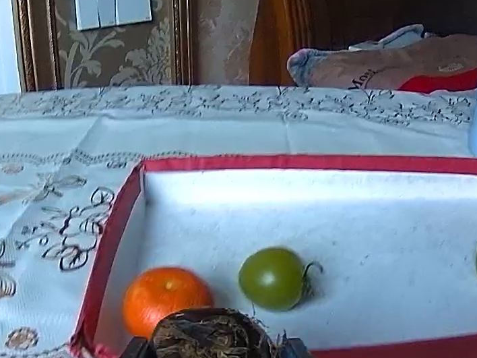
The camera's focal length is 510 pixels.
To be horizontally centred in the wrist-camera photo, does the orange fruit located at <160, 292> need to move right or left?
right
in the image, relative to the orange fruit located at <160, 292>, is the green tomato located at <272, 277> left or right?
right
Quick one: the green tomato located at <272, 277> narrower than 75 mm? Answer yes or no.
yes
